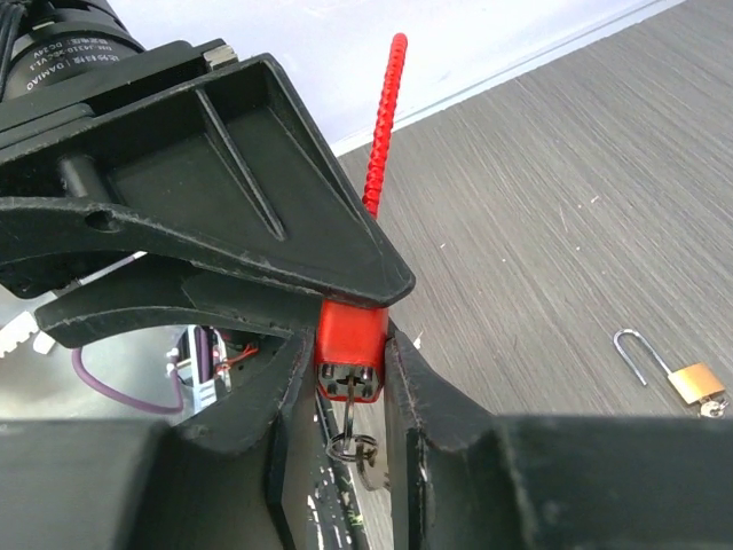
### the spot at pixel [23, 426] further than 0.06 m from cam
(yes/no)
no

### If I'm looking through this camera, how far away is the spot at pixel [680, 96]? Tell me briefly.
Its depth is about 0.572 m.

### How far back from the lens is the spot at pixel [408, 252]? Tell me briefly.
Looks like 0.560 m.

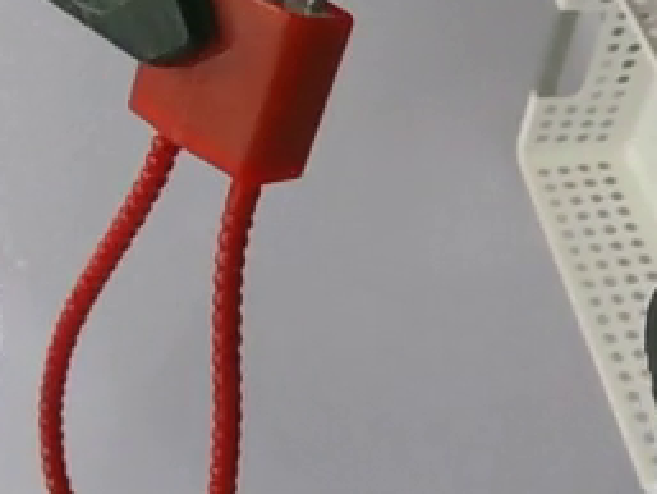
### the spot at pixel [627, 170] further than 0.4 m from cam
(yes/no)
yes

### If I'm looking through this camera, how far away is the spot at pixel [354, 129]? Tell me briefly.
Its depth is about 0.835 m.

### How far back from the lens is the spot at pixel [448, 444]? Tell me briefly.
Looks like 0.769 m.

